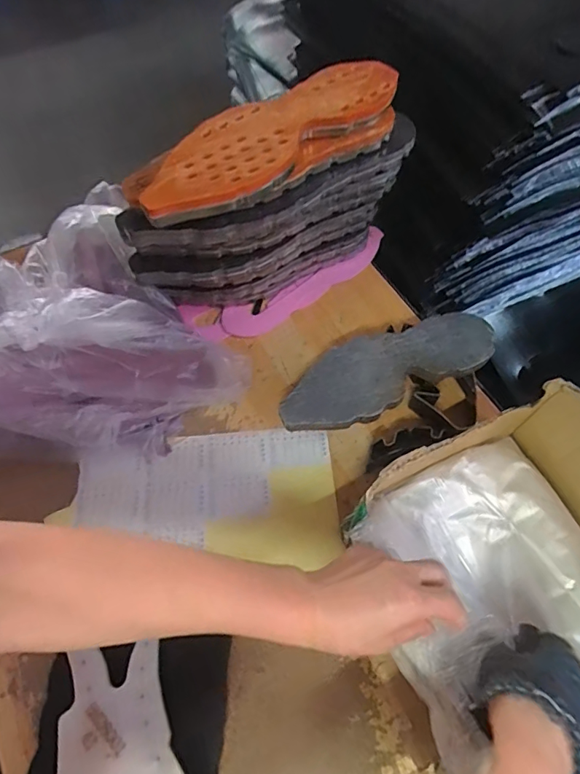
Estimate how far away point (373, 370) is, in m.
0.527
